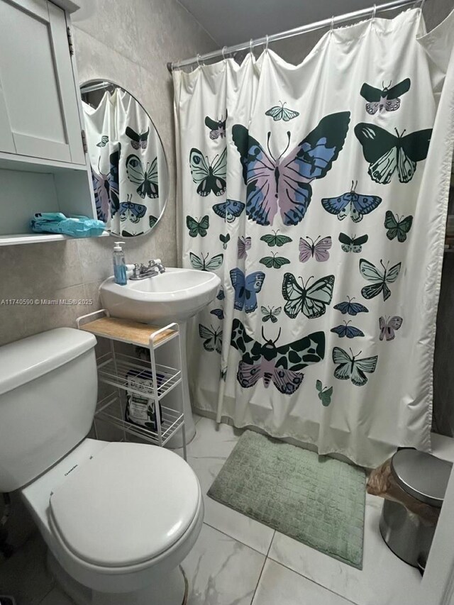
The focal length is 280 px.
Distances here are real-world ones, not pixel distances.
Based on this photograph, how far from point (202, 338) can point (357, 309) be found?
0.91m

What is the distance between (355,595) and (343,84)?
6.44 ft

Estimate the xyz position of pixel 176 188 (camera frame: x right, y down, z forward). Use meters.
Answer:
(-0.29, -0.67, 1.65)

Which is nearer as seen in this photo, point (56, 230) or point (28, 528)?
point (56, 230)

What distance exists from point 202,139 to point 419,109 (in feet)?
3.21

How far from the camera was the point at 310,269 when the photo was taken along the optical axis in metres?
1.40

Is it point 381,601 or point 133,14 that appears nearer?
point 381,601

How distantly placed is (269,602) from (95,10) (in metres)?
2.29

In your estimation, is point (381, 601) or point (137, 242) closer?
point (381, 601)

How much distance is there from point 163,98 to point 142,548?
73.8 inches

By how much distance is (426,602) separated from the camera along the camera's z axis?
2.28 ft

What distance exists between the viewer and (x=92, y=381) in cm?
107

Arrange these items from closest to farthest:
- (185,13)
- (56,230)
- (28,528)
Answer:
1. (56,230)
2. (28,528)
3. (185,13)

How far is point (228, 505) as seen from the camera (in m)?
1.32

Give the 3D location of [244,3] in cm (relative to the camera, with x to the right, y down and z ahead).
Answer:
(9, -157, 148)

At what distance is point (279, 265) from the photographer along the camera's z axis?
146 cm

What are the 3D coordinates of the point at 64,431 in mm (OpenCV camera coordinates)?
(-564, 447, 979)

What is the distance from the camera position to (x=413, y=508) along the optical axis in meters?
1.04

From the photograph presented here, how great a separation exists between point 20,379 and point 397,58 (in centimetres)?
171

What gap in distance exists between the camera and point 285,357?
1.55m

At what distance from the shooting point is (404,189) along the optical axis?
3.86 feet

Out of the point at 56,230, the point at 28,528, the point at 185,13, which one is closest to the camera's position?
the point at 56,230

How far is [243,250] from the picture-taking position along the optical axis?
154 cm
